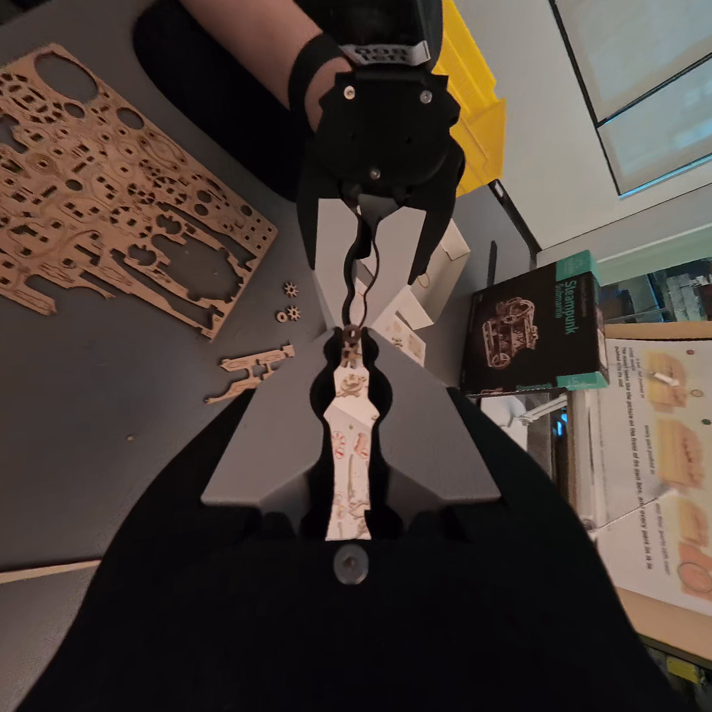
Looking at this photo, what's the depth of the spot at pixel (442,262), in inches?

The depth is 19.0 in.

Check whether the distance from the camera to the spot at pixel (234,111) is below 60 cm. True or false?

True

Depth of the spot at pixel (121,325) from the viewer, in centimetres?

20.0 cm, roughly.

